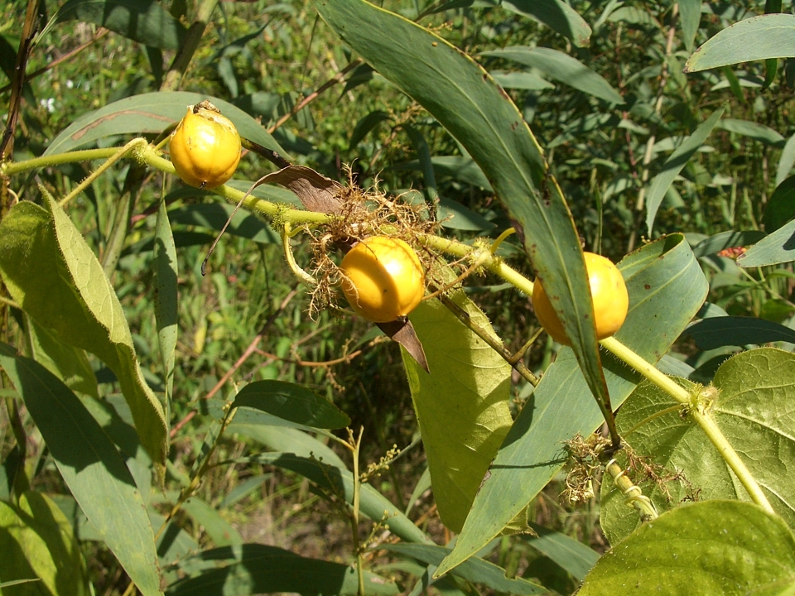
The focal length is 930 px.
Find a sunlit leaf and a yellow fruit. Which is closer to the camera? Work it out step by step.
Sunlit leaf: pixel (458, 403), depth ≈ 28.8 cm
Yellow fruit: pixel (600, 295), depth ≈ 22.6 cm
Compare the depths: 22.6 < 28.8
Closer: yellow fruit
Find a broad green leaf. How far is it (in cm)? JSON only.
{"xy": [566, 388], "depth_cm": 26.3}
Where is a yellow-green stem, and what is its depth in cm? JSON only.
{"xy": [696, 415], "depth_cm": 24.8}
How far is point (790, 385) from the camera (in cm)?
25.6
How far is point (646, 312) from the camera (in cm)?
26.1
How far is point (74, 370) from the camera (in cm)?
35.9
